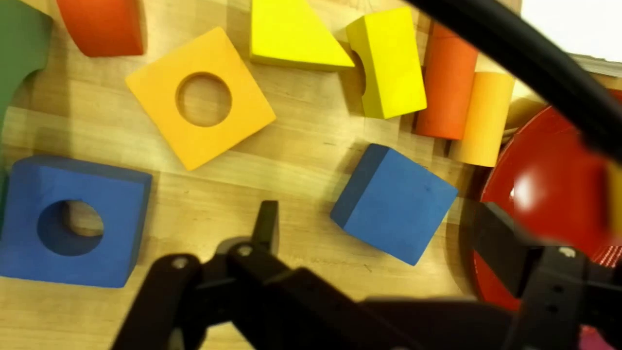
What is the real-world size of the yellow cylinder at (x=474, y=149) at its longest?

8 centimeters.

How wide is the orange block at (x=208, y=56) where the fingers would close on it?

7 centimeters.

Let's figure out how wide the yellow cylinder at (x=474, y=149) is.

3 centimeters.

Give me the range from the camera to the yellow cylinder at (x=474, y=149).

30 centimeters.

